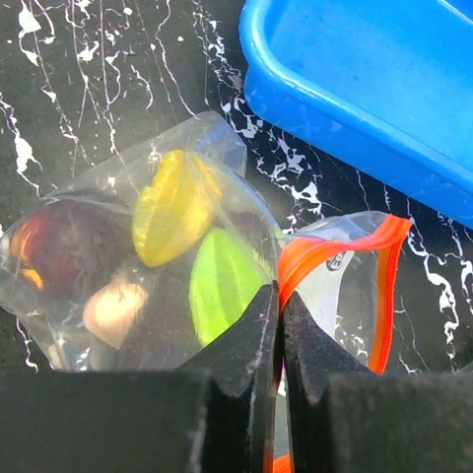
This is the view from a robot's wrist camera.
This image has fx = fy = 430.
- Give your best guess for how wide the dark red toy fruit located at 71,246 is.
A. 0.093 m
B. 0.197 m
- A. 0.093 m
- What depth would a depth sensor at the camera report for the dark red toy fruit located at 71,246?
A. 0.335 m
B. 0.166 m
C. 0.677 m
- A. 0.335 m
